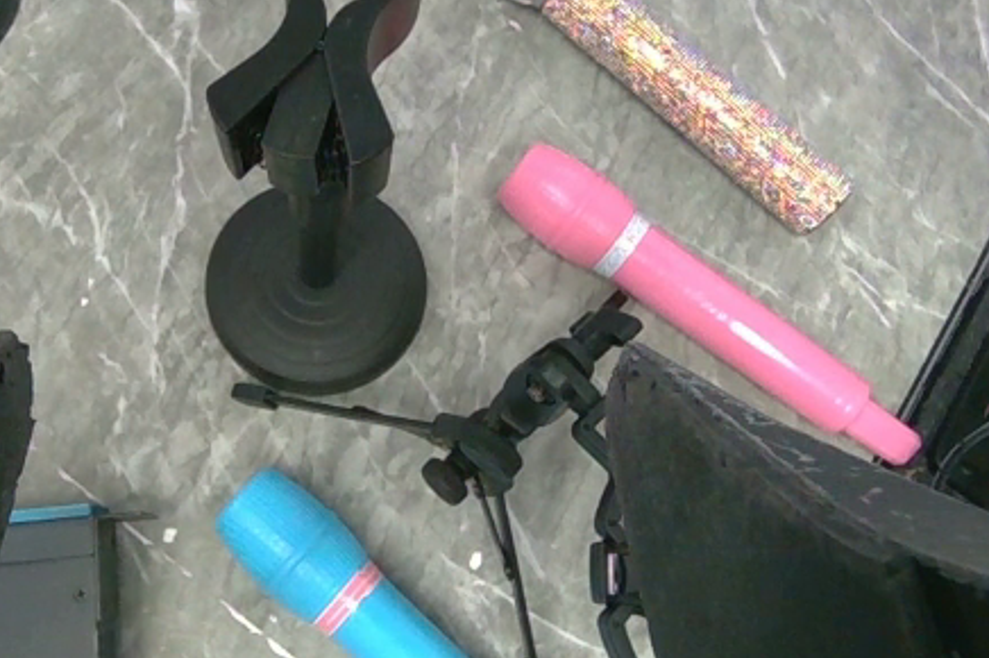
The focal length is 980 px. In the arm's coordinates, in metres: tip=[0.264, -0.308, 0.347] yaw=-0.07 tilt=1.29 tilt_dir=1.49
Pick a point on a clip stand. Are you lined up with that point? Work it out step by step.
Clip stand: at (316, 271)
Where the gripper would land if lowered straight down: (300, 550)
Offset right in the picture ≈ 0.002 m
Offset up in the picture ≈ 0.125 m
Picture right, in the arm's axes = (cos(yaw), sin(yaw)) = (cos(-0.07), sin(-0.07)) = (0.998, -0.070)
Picture up, in the arm's axes = (-sin(yaw), cos(yaw)) = (0.070, 0.998)
Move = offset right * picture right + offset up * picture up = 0.002 * (0.998, -0.070) + 0.125 * (0.070, 0.998) = (0.011, 0.125) m
New position = tip + move = (0.264, -0.308) + (0.011, 0.125) = (0.275, -0.183) m
Distance to move = sqrt(0.011^2 + 0.125^2) = 0.125 m
Lined up (within 0.02 m)? 0.125 >= 0.02, so no
